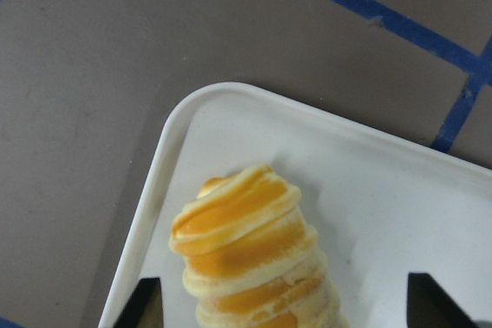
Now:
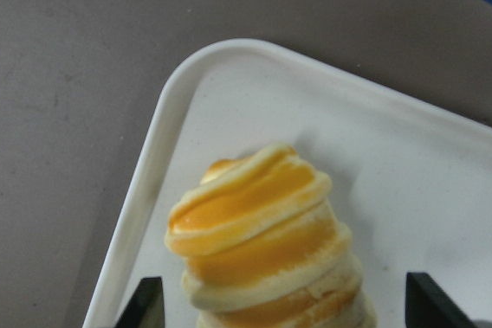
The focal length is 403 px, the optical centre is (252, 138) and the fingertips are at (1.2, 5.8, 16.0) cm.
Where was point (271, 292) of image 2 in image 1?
[254, 281]
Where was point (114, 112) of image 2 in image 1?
[124, 141]
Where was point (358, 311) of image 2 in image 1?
[324, 295]
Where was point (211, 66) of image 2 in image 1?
[203, 102]
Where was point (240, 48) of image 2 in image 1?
[226, 89]
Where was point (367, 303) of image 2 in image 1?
[332, 288]
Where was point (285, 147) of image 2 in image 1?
[264, 167]
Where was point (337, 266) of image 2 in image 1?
[306, 259]
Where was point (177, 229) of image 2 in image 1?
[179, 235]
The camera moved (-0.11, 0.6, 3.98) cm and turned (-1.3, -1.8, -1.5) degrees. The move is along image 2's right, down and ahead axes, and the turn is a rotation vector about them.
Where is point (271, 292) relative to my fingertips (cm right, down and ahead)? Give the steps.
Same point in image 1: (254, 281)
Lens distortion: small
With the camera's turn undone = (254, 281) rotated by (1.3, 1.8, 1.5) degrees = (263, 271)
Parallax in y = 271 - 292 = -21 px
Pixels from centre = 271 - 138 = 133 px
Depth = (focal length * move down - pixels from centre * move ahead) / parallax = (403 * 0.6 - 133 * 3.98) / (-21) = (241.8 - 529.34) / (-21) = -287.54 / (-21) = 13.7 cm
Right of the camera = (x - centre x) * depth / focal length = (271 - 252) * 13.7 / 403 = 0.6 cm
Down from the camera = (y - centre y) * depth / focal length = (292 - 138) * 13.7 / 403 = 5.2 cm
From the fingertips = (right, down, depth) - fingertips = (0.6, 5.2, 13.7) - (1.2, 5.8, 16.0) = (-0.6, -0.6, -2.3) cm
Would closing now pinch that exact spot? yes
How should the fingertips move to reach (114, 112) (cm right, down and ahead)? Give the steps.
Same point in image 1: (124, 141)
Lens distortion: small
With the camera's turn undone = (124, 141) rotated by (1.3, 1.8, 1.5) degrees = (138, 129)
Parallax in x = 138 - 114 = 24 px
Pixels from centre = 138 - 252 = -114 px
Depth = (focal length * move right - pixels from centre * move ahead) / parallax = (403 * (-0.11) - (-114) * 3.98) / 24 = (-44.33 - (-453.72)) / 24 = 409.39 / 24 = 17.1 cm
Right of the camera = (x - centre x) * depth / focal length = (114 - 252) * 17.1 / 403 = -5.9 cm
Down from the camera = (y - centre y) * depth / focal length = (112 - 138) * 17.1 / 403 = -1.1 cm
From the fingertips = (right, down, depth) - fingertips = (-5.9, -1.1, 17.1) - (1.2, 5.8, 16.0) = (-7.1, -6.9, 1.1) cm
Would closing now pinch that exact spot? no
